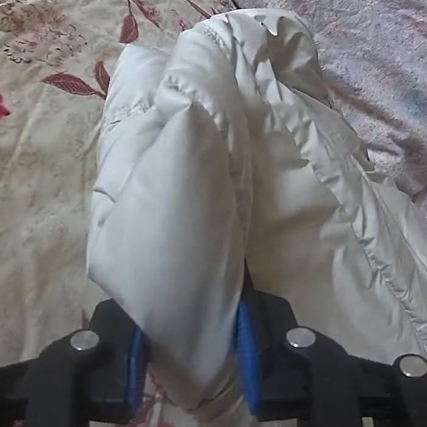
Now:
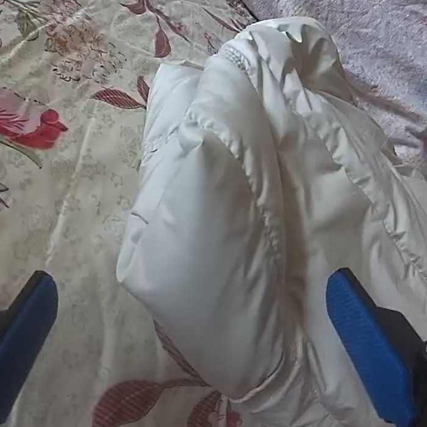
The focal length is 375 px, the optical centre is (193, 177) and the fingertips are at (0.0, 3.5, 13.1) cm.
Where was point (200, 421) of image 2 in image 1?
out of view
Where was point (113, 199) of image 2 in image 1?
[50, 190]
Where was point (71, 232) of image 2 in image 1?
out of view
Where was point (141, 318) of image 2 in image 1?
[67, 318]
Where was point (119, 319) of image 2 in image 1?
[43, 318]
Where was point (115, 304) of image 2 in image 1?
[40, 302]
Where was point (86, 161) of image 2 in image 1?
[25, 149]
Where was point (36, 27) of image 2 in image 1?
out of view
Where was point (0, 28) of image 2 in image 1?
out of view
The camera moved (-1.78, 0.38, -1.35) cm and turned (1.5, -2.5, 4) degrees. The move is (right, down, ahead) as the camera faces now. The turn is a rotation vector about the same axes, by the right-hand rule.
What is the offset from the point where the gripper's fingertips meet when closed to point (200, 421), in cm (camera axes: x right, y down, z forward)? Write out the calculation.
Same point in image 1: out of view, so can't triangulate
Depth ≈ 14.4 cm
Right of the camera ≈ 0.3 cm
Down from the camera ≈ 11.1 cm
From the fingertips = (right, down, depth) - fingertips = (0.3, 11.1, 14.4) - (0.0, 3.5, 13.1) = (0.3, 7.6, 1.3) cm
Would the fingertips close on that exact spot? no
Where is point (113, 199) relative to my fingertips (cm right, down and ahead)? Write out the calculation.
Same point in image 1: (50, 190)
Lens distortion: too large to triangulate
Depth ≈ 17.3 cm
Right of the camera = (x - centre x) × depth / focal length = (113 - 193) × 17.3 / 375 = -3.7 cm
Down from the camera = (y - centre y) × depth / focal length = (199 - 177) × 17.3 / 375 = 1.0 cm
From the fingertips = (right, down, depth) - fingertips = (-3.7, 1.0, 17.3) - (0.0, 3.5, 13.1) = (-3.7, -2.5, 4.2) cm
Would the fingertips close on that exact spot? no
